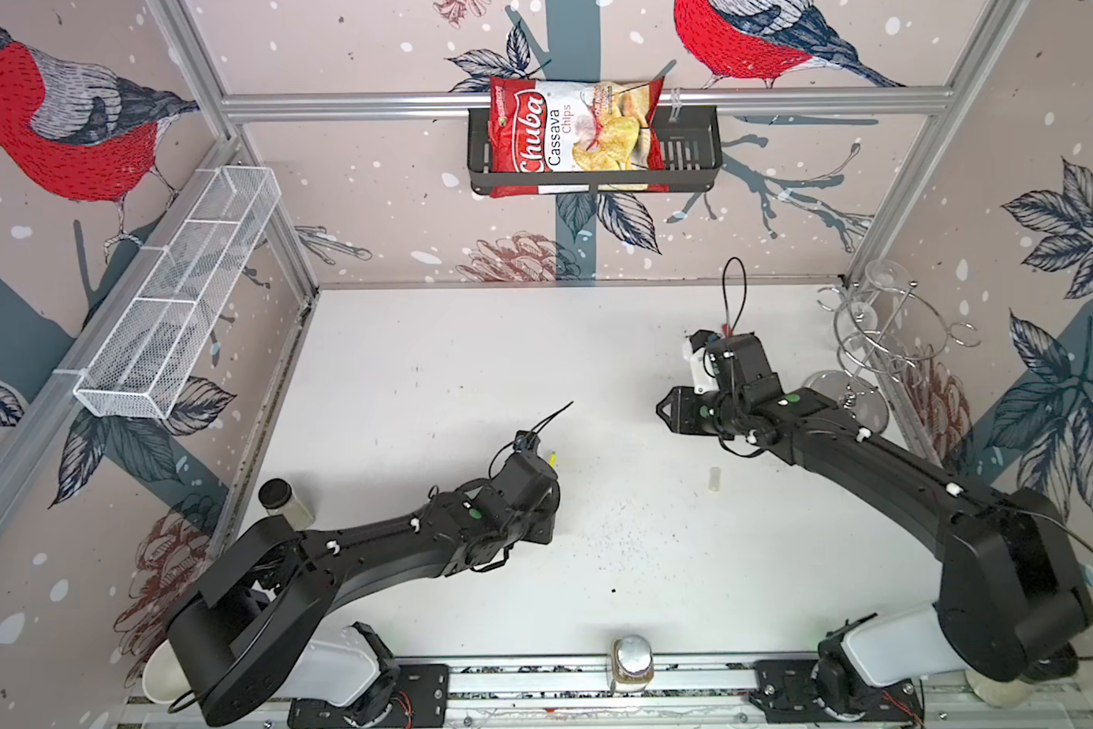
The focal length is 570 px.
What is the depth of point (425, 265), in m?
1.239
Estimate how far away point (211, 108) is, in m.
0.930
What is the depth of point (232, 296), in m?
0.804
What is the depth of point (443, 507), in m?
0.625
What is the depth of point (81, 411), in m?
0.639
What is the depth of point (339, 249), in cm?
120.6
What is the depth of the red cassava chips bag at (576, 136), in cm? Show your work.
Opposite edges: (575, 80), (578, 192)
Actual size ≈ 16.5 cm
Apparent size = √((578 − 575)² + (192 − 80)²) = 112 px
Distance from the camera = focal length × actual size ÷ apparent size = 570 × 16.5 ÷ 112 = 84.0 cm
